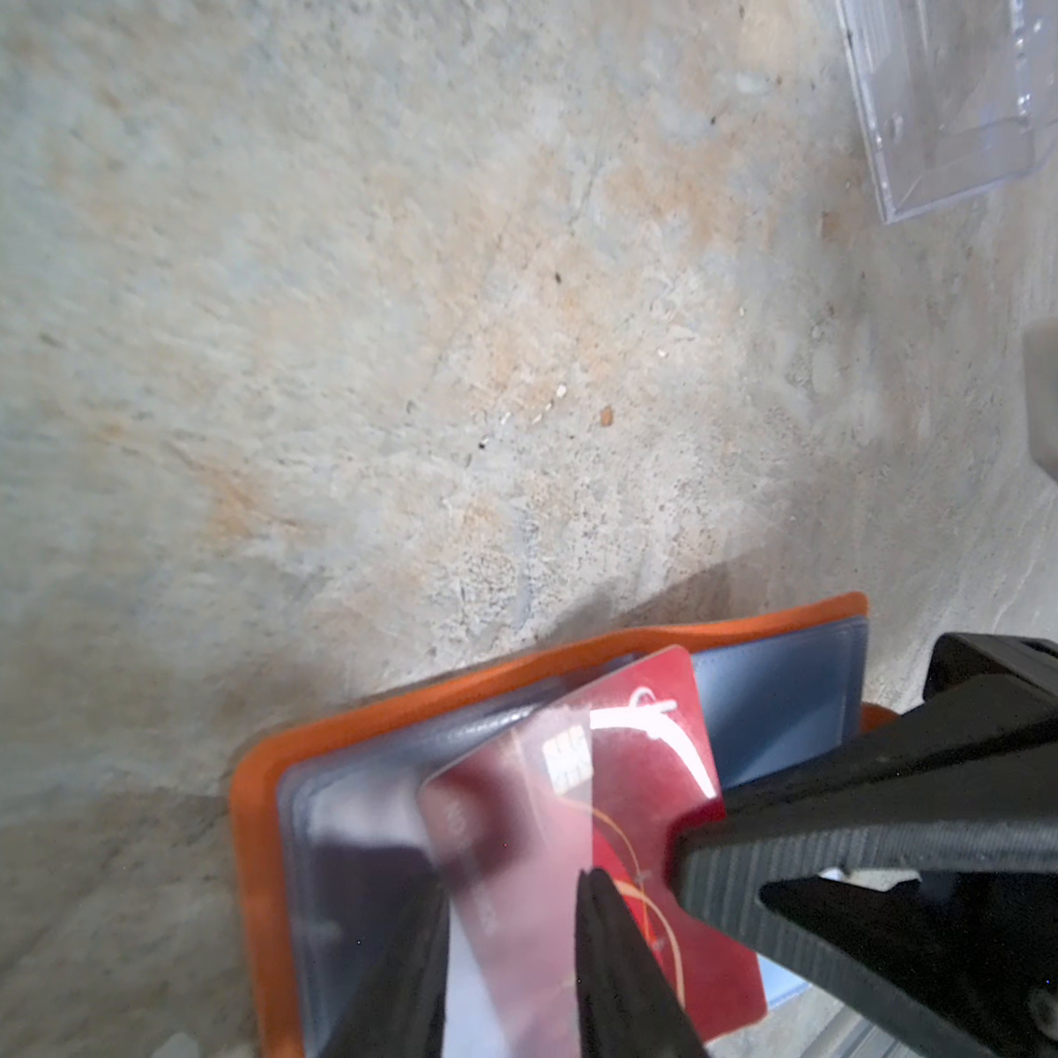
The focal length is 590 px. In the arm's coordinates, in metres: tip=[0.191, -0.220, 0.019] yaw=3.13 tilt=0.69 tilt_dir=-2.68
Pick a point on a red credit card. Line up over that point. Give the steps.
Red credit card: at (646, 733)
Going straight down, the gripper lands at: (471, 873)
Error right in the image ~ 0.034 m
Error up in the image ~ 0.017 m
Image right, in the arm's axes = (cos(yaw), sin(yaw)) = (cos(3.13), sin(3.13)) = (-1.000, 0.012)
Image up, in the arm's axes = (-sin(yaw), cos(yaw)) = (-0.012, -1.000)
Move = error right * image right + error up * image up = 0.034 * (-1.000, 0.012) + 0.017 * (-0.012, -1.000) = (-0.034, -0.017) m
Goal = tip + move = (0.191, -0.220) + (-0.034, -0.017) = (0.157, -0.237) m
Length of the move = sqrt((-0.034)**2 + (-0.017)**2) = 0.038 m
Lined up to begin with (within 0.02 m)? 0.038 >= 0.02, so no
